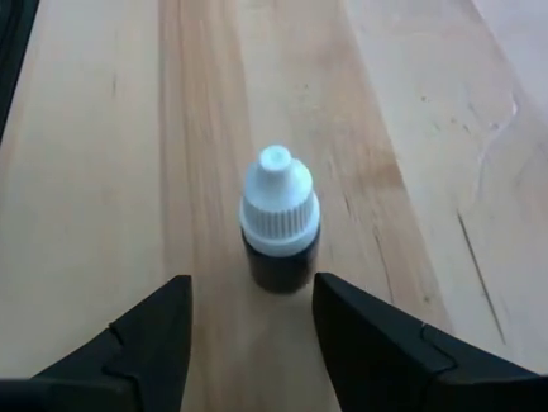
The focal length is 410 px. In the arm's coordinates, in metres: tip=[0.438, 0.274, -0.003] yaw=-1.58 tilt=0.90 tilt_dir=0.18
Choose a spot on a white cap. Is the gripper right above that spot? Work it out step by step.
White cap: at (279, 227)
Where the gripper would land: (262, 296)
Offset right in the image ~ 0.008 m
Offset up in the image ~ 0.003 m
Image right, in the arm's axes = (cos(yaw), sin(yaw)) = (cos(-1.58), sin(-1.58)) = (-0.009, -1.000)
Image up, in the arm's axes = (-sin(yaw), cos(yaw)) = (1.000, -0.009)
Move = offset right * image right + offset up * image up = 0.008 * (-0.009, -1.000) + 0.003 * (1.000, -0.009) = (0.003, -0.008) m
Goal = tip + move = (0.438, 0.274) + (0.003, -0.008) = (0.441, 0.266) m
Length of the move = sqrt(0.003**2 + (-0.008)**2) = 0.009 m
Lined up (within 0.02 m)? 0.009 < 0.02, so yes
